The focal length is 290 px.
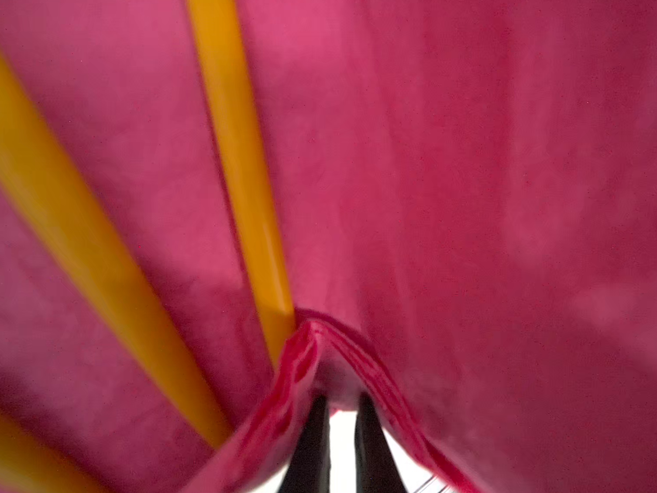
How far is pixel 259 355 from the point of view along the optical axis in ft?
0.26

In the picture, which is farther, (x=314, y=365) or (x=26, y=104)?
(x=314, y=365)

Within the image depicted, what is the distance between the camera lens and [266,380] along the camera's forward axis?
0.268ft

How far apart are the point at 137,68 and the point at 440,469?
116mm

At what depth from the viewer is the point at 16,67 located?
0.04m

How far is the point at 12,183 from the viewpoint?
4.3 centimetres

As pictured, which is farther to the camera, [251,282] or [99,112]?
[251,282]

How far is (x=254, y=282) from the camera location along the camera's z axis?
0.07 metres

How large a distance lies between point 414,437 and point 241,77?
9.8 cm

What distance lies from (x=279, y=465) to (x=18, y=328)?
7.2cm

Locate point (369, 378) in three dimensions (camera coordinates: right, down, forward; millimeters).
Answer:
(12, 37, 87)

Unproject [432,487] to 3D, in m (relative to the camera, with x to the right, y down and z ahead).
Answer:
(0.067, 0.145, 0.184)

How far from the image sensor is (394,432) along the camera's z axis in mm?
91

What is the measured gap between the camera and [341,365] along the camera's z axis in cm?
8.7

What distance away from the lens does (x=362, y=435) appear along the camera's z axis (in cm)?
7.5

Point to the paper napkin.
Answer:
(524, 216)
